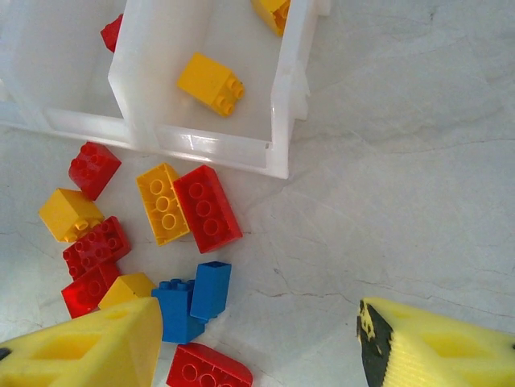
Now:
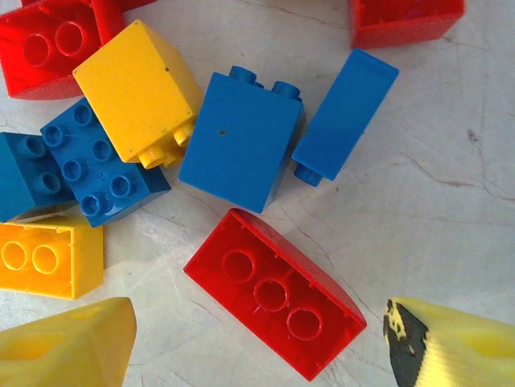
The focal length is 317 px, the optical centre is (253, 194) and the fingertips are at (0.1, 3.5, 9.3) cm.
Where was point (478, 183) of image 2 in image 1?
[288, 291]
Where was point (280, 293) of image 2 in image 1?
[211, 380]
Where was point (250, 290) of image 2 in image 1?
[198, 382]
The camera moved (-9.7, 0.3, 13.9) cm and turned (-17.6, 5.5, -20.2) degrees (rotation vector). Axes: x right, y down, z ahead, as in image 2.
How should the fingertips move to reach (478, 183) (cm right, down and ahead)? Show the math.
In image 1: (288, 291)
Lens distortion: small
Without the rotation = (288, 291) rotated by (17.6, -5.5, 20.2) degrees = (240, 193)
Parallax in x = 240 − 478 = -238 px
Pixels from centre = 240 − 253 = -13 px
Depth = (focal length × move right − pixels from centre × move ahead) ÷ parallax = (317 × (-9.7) − (-13) × 13.9) ÷ (-238) = (-3074.9 − (-180.7)) ÷ (-238) = -2894.2 ÷ (-238) = 12.2 cm
Right of the camera = (x − centre x) × depth ÷ focal length = (478 − 253) × 12.2 ÷ 317 = 8.7 cm
Down from the camera = (y − centre y) × depth ÷ focal length = (183 − 194) × 12.2 ÷ 317 = -0.4 cm
From the fingertips = (right, down, depth) − fingertips = (8.7, -0.4, 12.2) − (0.1, 3.5, 9.3) = (8.6, -3.9, 2.9) cm
Would the fingertips close on that exact spot? no
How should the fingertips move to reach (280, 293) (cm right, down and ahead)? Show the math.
In image 1: (211, 380)
Lens distortion: small
Without the rotation = (211, 380) rotated by (17.6, -5.5, 20.2) degrees = (146, 243)
Parallax in x = 146 − 280 = -134 px
Pixels from centre = 146 − 253 = -107 px
Depth = (focal length × move right − pixels from centre × move ahead) ÷ parallax = (317 × (-9.7) − (-107) × 13.9) ÷ (-134) = (-3074.9 − (-1487.3)) ÷ (-134) = -1587.6 ÷ (-134) = 11.8 cm
Right of the camera = (x − centre x) × depth ÷ focal length = (280 − 253) × 11.8 ÷ 317 = 1.0 cm
Down from the camera = (y − centre y) × depth ÷ focal length = (293 − 194) × 11.8 ÷ 317 = 3.7 cm
From the fingertips = (right, down, depth) − fingertips = (1.0, 3.7, 11.8) − (0.1, 3.5, 9.3) = (0.9, 0.2, 2.5) cm
Would the fingertips close on that exact spot? no
